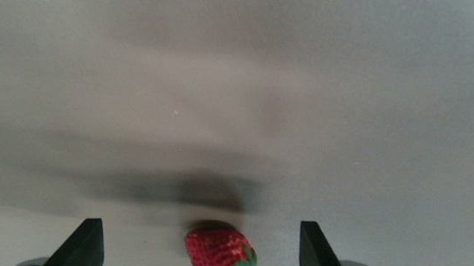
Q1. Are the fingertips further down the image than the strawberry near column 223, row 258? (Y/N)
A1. N

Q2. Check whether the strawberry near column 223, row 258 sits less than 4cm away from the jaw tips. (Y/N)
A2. Y

